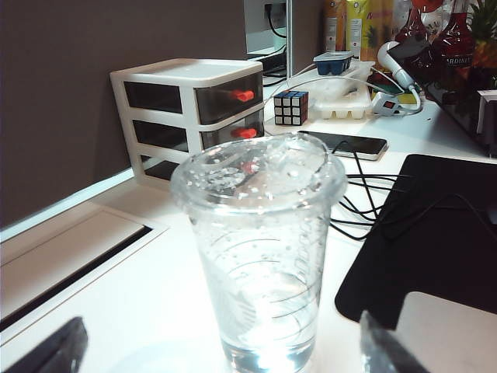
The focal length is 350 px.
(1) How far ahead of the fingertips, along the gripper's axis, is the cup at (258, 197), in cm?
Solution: About 7.8cm.
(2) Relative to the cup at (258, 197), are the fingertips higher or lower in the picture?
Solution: Lower.
